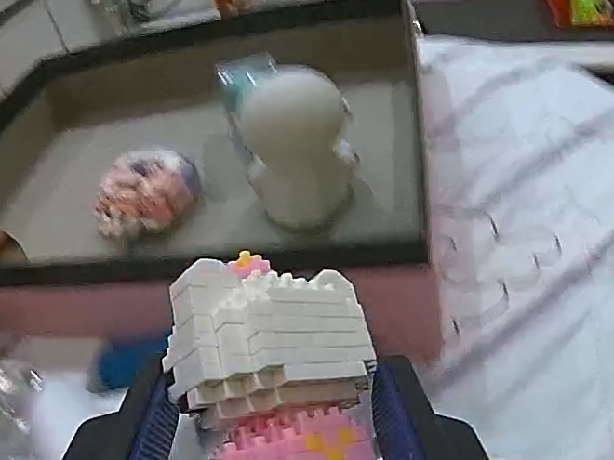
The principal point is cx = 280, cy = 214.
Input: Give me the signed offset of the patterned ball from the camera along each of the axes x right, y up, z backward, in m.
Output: (-0.063, 0.023, -0.290)
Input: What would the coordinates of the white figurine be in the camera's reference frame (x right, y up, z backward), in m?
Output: (0.011, 0.033, -0.242)
